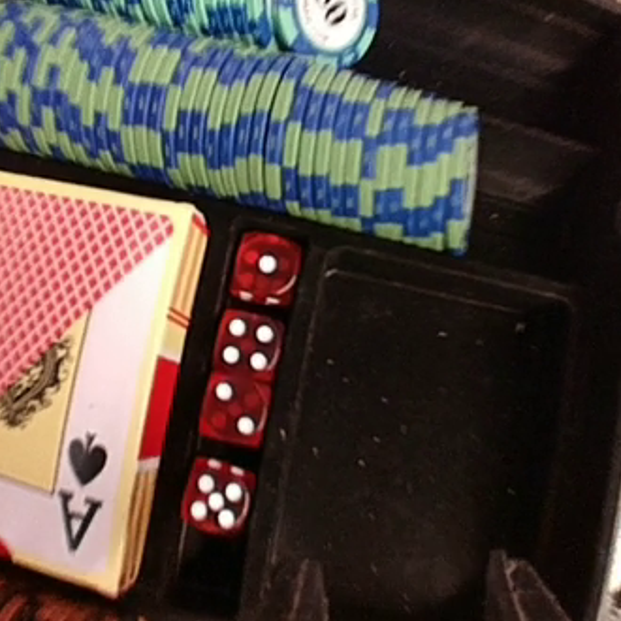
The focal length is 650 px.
Q1. How far should I advance the hand so its fingertips are level with the red card deck near [64, 286]? Roughly is fine.
A1. 6 cm.

Q2. Before approaching the red card deck near [64, 286], how far must I move horizontally and vertically to be lined up? Roughly is fine.
A2. Left 8 cm / up 2 cm.

